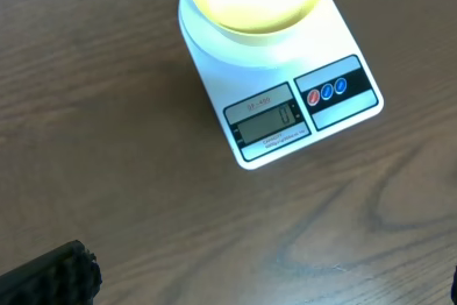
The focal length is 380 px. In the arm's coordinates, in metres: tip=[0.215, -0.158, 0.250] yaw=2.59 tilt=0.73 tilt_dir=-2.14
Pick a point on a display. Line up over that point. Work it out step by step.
Display: pixel (275, 119)
Where the gripper would land: (270, 251)
Offset right in the picture ≈ 0.001 m
Offset up in the picture ≈ 0.118 m
Picture right, in the arm's axes = (cos(yaw), sin(yaw)) = (cos(2.59), sin(2.59)) = (-0.852, 0.524)
Picture up, in the arm's axes = (-sin(yaw), cos(yaw)) = (-0.524, -0.852)
Move = offset right × picture right + offset up × picture up = 0.001 × (-0.852, 0.524) + 0.118 × (-0.524, -0.852) = (-0.063, -0.100) m
Target = tip + move = (0.215, -0.158) + (-0.063, -0.100) = (0.152, -0.258) m
Length of the move = √((-0.063)² + (-0.100)²) = 0.118 m
Lined up before moving (within 0.02 m)? 0.118 ≥ 0.02, so no
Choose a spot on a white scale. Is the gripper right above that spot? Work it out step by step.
White scale: pixel (293, 91)
Where the gripper would land: (270, 251)
Offset right in the picture ≈ 0.019 m
Offset up in the picture ≈ 0.145 m
Picture right, in the arm's axes = (cos(yaw), sin(yaw)) = (cos(2.59), sin(2.59)) = (-0.852, 0.524)
Picture up, in the arm's axes = (-sin(yaw), cos(yaw)) = (-0.524, -0.852)
Move = offset right × picture right + offset up × picture up = 0.019 × (-0.852, 0.524) + 0.145 × (-0.524, -0.852) = (-0.092, -0.114) m
Target = tip + move = (0.215, -0.158) + (-0.092, -0.114) = (0.123, -0.272) m
Length of the move = √((-0.092)² + (-0.114)²) = 0.146 m
Lined up (within 0.02 m)? 0.146 ≥ 0.02, so no
